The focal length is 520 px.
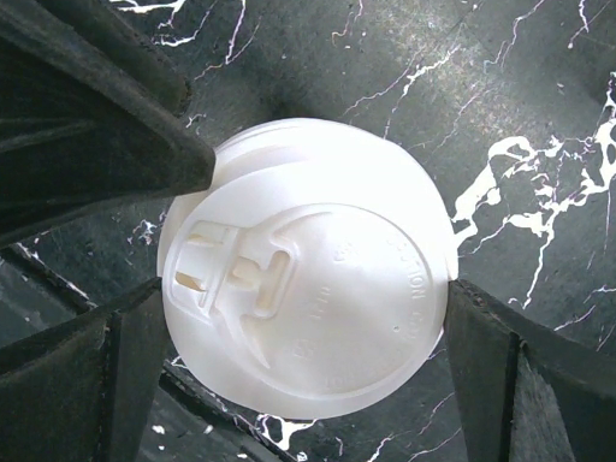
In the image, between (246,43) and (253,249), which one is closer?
(253,249)

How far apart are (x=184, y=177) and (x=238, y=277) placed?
3.0 cm

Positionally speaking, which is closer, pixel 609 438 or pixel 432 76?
pixel 609 438

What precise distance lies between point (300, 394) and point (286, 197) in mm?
57

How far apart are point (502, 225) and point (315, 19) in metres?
0.134

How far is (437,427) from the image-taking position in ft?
0.975

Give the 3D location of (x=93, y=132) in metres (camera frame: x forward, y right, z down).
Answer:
(0.109, -0.044, -0.020)

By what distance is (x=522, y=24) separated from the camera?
0.230 metres

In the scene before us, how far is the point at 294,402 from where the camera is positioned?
15.0cm

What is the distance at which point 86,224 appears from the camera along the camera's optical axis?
10.66 inches

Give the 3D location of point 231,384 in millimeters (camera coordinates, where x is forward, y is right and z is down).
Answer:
(150, -22, 44)

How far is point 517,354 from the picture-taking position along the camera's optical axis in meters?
0.090

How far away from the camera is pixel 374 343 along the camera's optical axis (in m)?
0.145

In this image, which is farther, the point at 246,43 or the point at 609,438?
the point at 246,43

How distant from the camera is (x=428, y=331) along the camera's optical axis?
0.472 ft

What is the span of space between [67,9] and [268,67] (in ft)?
0.440

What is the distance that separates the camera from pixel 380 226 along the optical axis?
0.135 m
